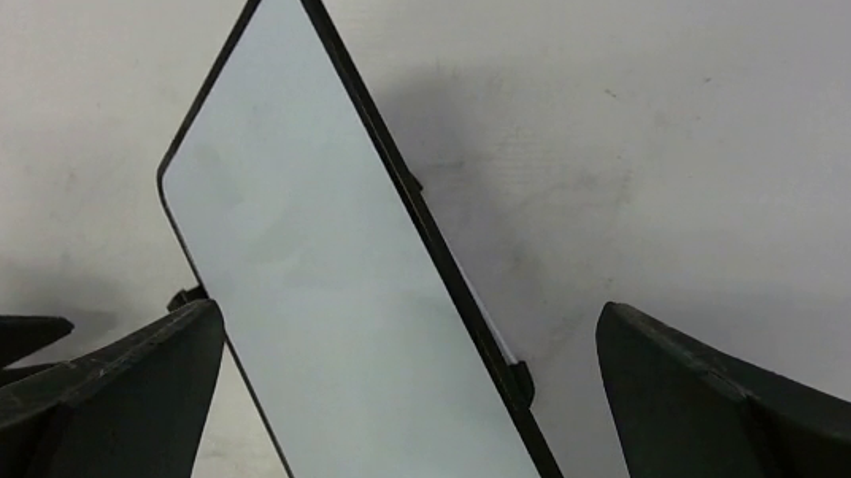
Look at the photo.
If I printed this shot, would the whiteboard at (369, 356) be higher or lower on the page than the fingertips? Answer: lower
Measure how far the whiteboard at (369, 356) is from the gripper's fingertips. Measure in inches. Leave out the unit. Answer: 4.3
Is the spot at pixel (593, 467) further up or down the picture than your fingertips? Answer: down
